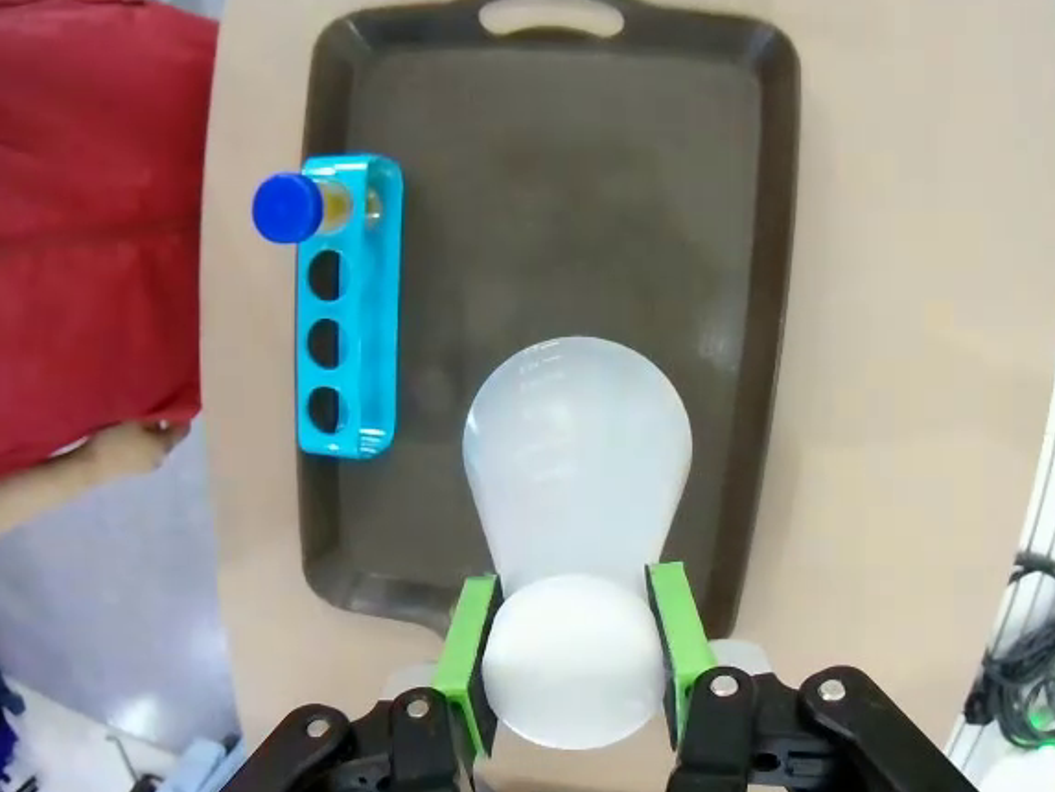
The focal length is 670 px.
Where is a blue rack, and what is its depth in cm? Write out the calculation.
Pixel: (350, 308)
Edges: (343, 459), (353, 155)
Size in the image = √((353 − 343)² + (459 − 155)²) = 304 px
True size ≈ 17.3 cm
Distance = focal length × true size / size in the image = 670 × 17.3 / 304 = 38.1 cm
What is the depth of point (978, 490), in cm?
37.6
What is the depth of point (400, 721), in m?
0.10
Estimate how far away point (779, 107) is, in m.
0.33
